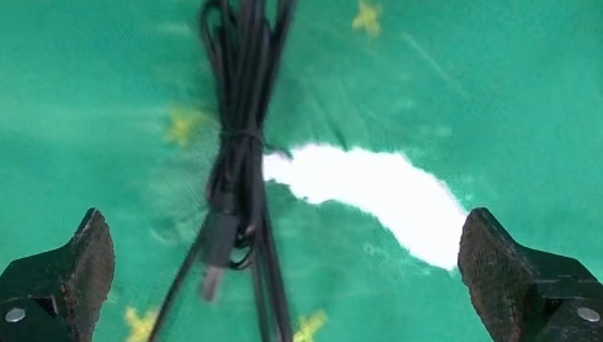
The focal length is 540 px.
the surface at column 302, row 154 depth (from camera) (inches)	10
the surface at column 215, row 72 z distance from camera (inches)	9
the surface at column 292, row 136 depth (from camera) (inches)	10
